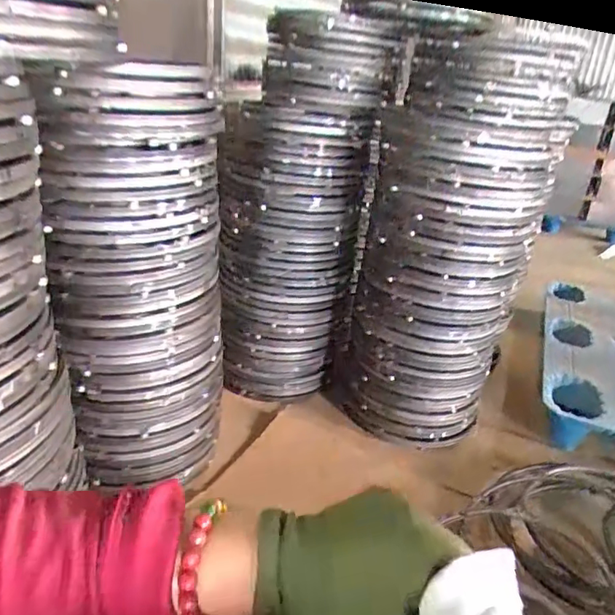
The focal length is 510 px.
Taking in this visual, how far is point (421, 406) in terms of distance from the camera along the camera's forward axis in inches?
53.24

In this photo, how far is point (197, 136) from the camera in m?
0.936

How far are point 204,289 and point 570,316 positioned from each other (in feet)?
5.198

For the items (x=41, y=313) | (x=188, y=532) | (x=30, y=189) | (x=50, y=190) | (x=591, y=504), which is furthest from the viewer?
(x=591, y=504)

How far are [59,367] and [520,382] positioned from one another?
1.703 m

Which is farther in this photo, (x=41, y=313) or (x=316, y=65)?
(x=316, y=65)

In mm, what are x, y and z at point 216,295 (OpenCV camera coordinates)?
(-201, -27, 1130)

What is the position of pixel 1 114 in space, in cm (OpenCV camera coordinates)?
(-35.6, -22.5, 59.5)

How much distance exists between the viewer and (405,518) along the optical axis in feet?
0.844

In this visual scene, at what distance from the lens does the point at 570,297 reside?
88.35 inches

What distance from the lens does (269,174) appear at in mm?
1348

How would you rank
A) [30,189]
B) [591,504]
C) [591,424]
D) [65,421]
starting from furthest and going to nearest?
[591,424] > [591,504] > [65,421] > [30,189]

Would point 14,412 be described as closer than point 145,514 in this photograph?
No

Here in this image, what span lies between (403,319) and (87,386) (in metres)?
0.751

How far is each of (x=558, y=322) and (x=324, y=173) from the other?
1187mm

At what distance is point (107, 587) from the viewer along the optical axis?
265 mm

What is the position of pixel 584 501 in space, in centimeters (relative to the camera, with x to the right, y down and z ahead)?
(68.7, 48.2, 126.6)

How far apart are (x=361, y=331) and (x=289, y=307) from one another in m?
0.222

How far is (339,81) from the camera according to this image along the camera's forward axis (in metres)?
1.254

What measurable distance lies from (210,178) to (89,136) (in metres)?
0.238

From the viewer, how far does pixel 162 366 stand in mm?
1045

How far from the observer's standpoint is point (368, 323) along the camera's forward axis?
1.473 meters

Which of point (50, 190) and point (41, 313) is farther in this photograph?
point (50, 190)
